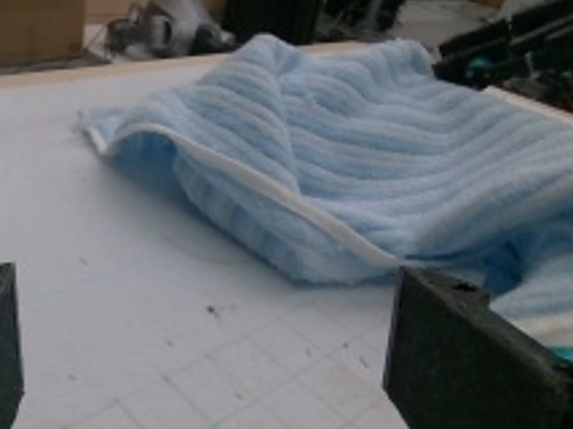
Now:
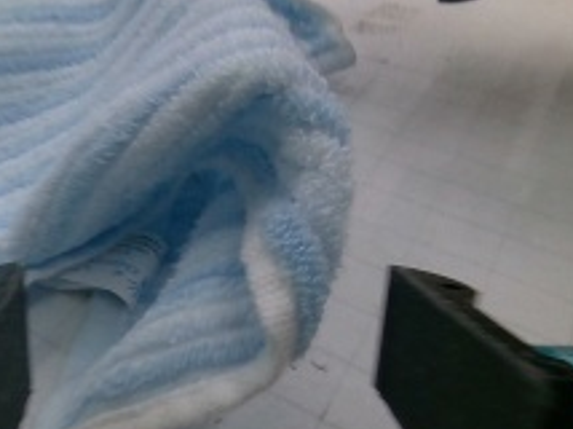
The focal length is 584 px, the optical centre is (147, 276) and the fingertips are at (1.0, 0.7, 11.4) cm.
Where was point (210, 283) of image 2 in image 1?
out of view
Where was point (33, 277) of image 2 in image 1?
[418, 265]
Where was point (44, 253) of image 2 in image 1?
[435, 250]
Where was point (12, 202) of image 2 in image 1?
[402, 220]
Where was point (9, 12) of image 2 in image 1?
[389, 115]
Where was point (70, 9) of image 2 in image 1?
[425, 122]
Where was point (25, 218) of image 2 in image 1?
[436, 225]
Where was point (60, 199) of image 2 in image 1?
[468, 217]
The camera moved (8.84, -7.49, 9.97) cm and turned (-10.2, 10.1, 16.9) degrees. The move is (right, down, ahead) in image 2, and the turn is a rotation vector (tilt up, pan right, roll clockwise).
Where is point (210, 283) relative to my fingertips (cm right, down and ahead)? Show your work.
Match in image 1: out of view, so can't triangulate
Depth ≈ 11.4 cm
Right of the camera = (x − centre x) × depth ÷ focal length = (210 − 147) × 11.4 ÷ 584 = 1.2 cm
Down from the camera = (y − centre y) × depth ÷ focal length = (283 − 276) × 11.4 ÷ 584 = 0.1 cm
Offset = (right, down, depth) − fingertips = (1.2, 0.1, 11.4) − (1.0, 0.7, 11.4) = (0.2, -0.6, 0.0) cm
Between the fingers? yes
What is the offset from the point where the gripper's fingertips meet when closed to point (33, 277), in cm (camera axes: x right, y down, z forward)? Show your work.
Match in image 1: (418, 265)
Lens distortion: small
Without the rotation = (418, 265) rotated by (10.2, -10.1, -16.9) degrees = (279, 103)
Shift in x = 279 − 33 = 246 px
Pixels from centre = 279 − 147 = 132 px
Depth = (focal length × move right − pixels from centre × move ahead) ÷ shift = (584 × 8.84 − 132 × 9.97) ÷ 246 = (5162.56 − 1316.04) ÷ 246 = 3846.52 ÷ 246 = 15.6 cm
Right of the camera = (x − centre x) × depth ÷ focal length = (33 − 147) × 15.6 ÷ 584 = -3.0 cm
Down from the camera = (y − centre y) × depth ÷ focal length = (277 − 276) × 15.6 ÷ 584 = 0.0 cm
Offset = (right, down, depth) − fingertips = (-3.0, 0.0, 15.6) − (1.0, 0.7, 11.4) = (-4.0, -0.7, 4.2) cm
Between the fingers? no
